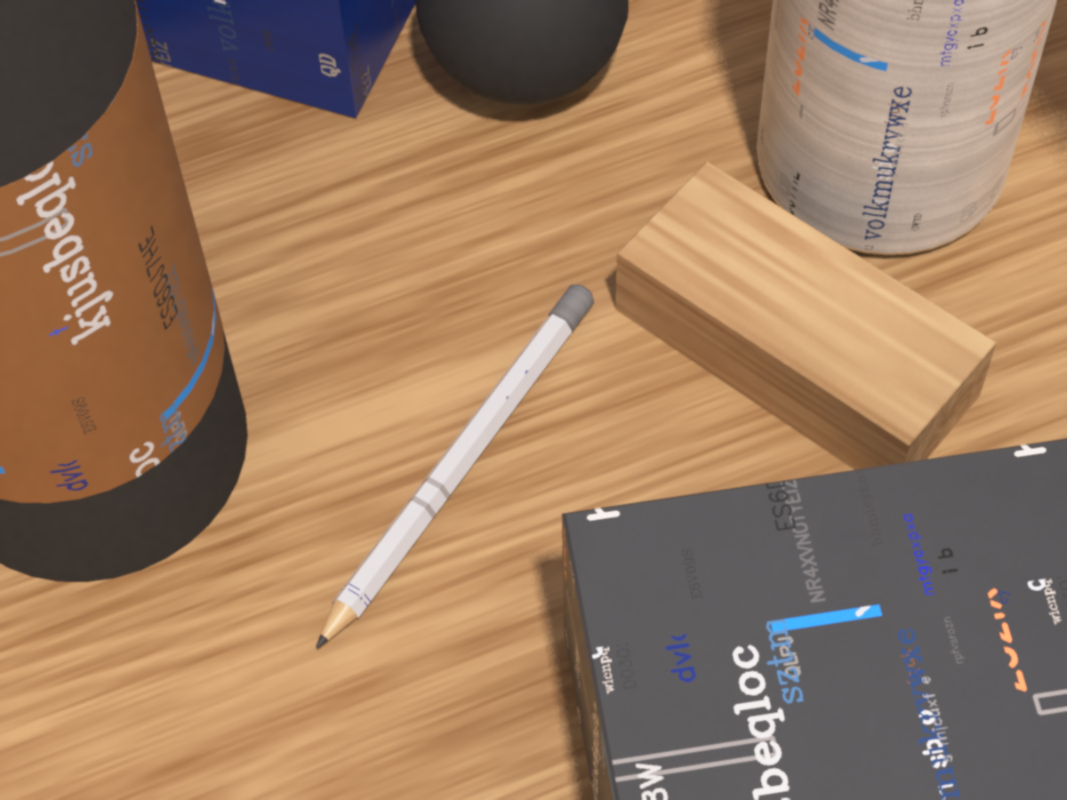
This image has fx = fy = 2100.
Tell me how far into the scene the block at pixel (800, 324) sits, measured from the camera.
Answer: 50.3 centimeters.
Is the spot at (798, 532) in front of the pencil at pixel (456, 461), as seen from the camera? Return a boolean.
Answer: True
Which one is farther, camera-wise: the spot at (627, 554) or the spot at (744, 295)?
Answer: The spot at (744, 295).
Which of the spot at (120, 130) or the spot at (263, 10) is the shorter distance from the camera?
Answer: The spot at (120, 130).
In this picture, how far from the camera is the spot at (913, 129)?
Answer: 49.5 centimeters.
